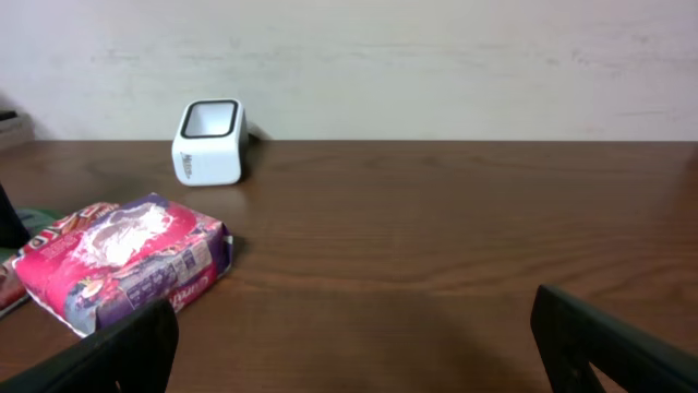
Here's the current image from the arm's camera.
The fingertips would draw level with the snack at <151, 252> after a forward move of seventeen centimetres.
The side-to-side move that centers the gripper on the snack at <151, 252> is sixteen centimetres left.
